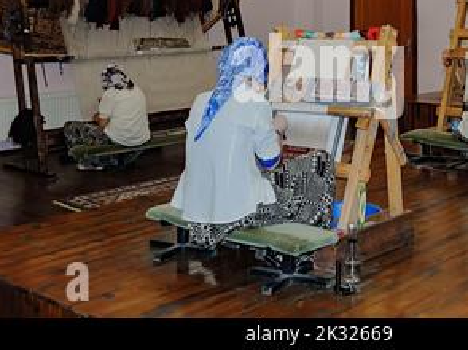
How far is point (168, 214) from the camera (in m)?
3.97
